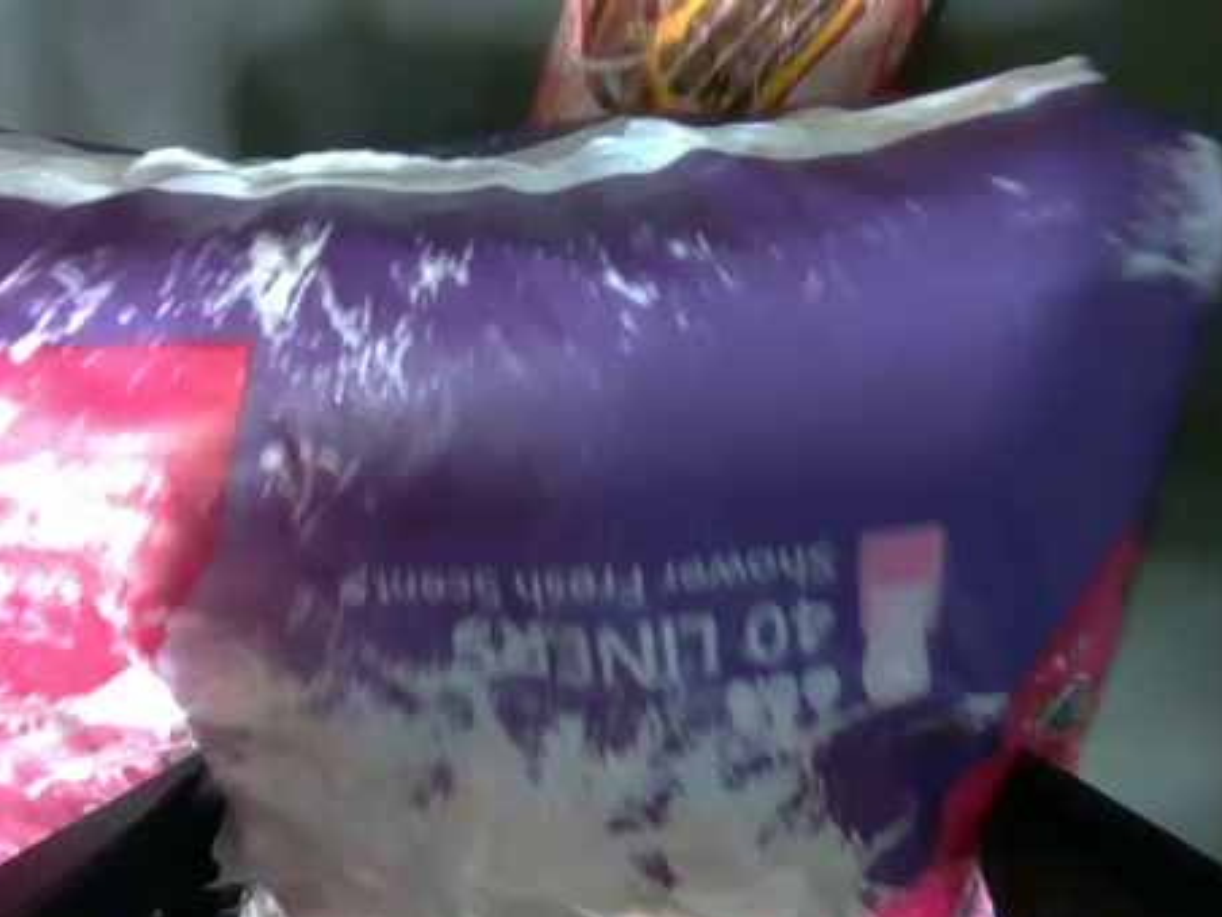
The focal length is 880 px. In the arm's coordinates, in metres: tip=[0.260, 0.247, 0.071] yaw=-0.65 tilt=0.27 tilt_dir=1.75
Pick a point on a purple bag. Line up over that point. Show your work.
Purple bag: pixel (617, 607)
Going straight down, the gripper lands at: (662, 629)
Gap right in the image ≈ 0.005 m (measured parallel to the ground, though from here the point appears left of the landing spot)
Gap up in the image ≈ 0.029 m
Image right, in the arm's axes = (cos(yaw), sin(yaw)) = (cos(-0.65), sin(-0.65)) = (0.796, -0.605)
Image up, in the arm's axes = (-sin(yaw), cos(yaw)) = (0.605, 0.796)
Move = gap right · image right + gap up · image up = 0.005 · (0.796, -0.605) + 0.029 · (0.605, 0.796) = (0.022, 0.020) m
New position = tip + move = (0.260, 0.247) + (0.022, 0.020) = (0.282, 0.267) m
Length of the move = √(0.022² + 0.020²) = 0.030 m
Already lined up (within 0.02 m)? 0.030 ≥ 0.02, so no
